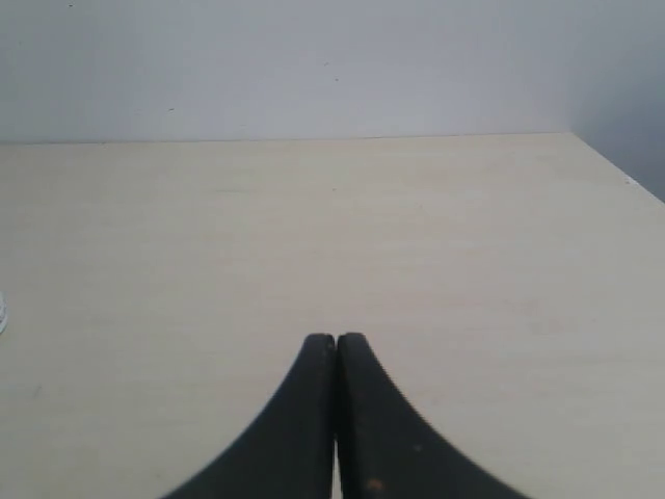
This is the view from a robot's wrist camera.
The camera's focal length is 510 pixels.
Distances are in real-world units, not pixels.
| point (301, 217) → point (498, 285) length | 19.8 centimetres |
| point (550, 33) → point (522, 183) length | 18.7 centimetres |
| point (500, 44) → point (660, 142) length | 29.0 centimetres |
| point (660, 142) rearward offset from point (498, 285) | 29.1 centimetres |
| lens-to-point (500, 44) distance | 61.8 centimetres |
| distance camera to point (522, 183) | 58.7 centimetres |
| measured depth of point (192, 362) | 35.0 centimetres |
